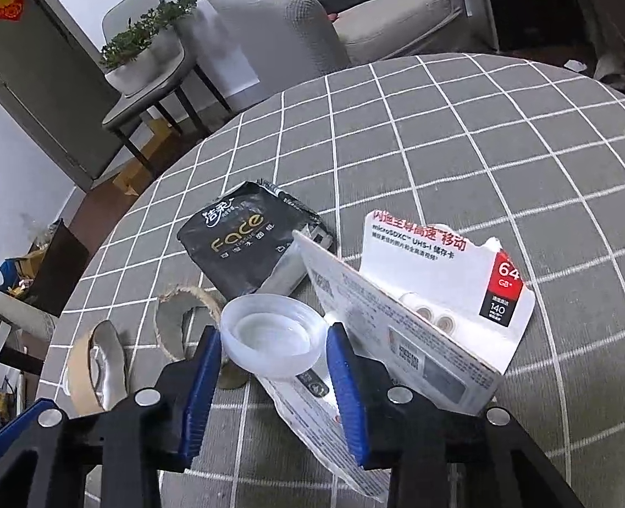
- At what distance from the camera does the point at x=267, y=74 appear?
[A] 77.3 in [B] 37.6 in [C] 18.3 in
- [B] 37.6 in
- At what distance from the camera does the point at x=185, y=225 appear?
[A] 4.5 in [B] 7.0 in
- [B] 7.0 in
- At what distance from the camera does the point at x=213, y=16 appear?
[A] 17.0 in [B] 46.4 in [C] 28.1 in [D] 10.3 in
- [B] 46.4 in
